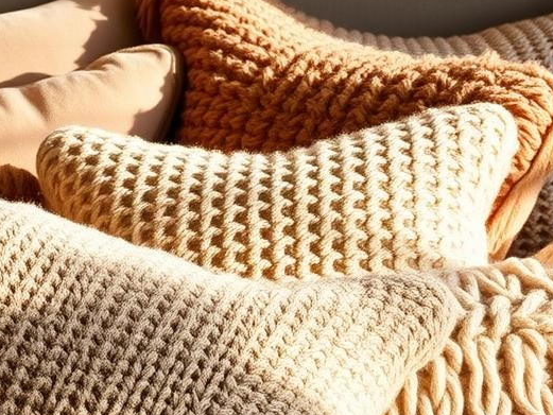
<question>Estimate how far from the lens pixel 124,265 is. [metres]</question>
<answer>Roughly 1.443 metres.</answer>
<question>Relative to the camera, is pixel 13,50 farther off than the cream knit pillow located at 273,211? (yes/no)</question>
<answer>Yes.</answer>
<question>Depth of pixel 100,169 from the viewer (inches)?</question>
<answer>The camera is 62.6 inches from pixel 100,169.</answer>
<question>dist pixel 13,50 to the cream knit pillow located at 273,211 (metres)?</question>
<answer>Around 0.472 metres.</answer>
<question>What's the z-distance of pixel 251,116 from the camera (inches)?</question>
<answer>Roughly 71.0 inches from the viewpoint.</answer>
